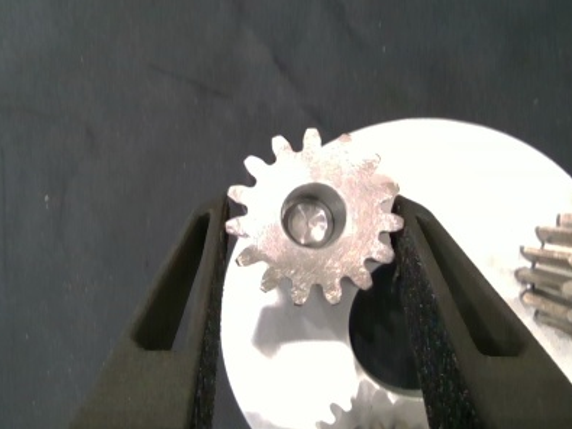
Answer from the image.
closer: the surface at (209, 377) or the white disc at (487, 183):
The surface at (209, 377).
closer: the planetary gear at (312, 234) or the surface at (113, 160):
The planetary gear at (312, 234).
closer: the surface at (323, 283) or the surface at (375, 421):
The surface at (323, 283).
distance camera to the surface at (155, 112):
170 mm.
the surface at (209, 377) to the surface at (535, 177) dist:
135 mm.
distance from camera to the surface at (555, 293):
148 mm.
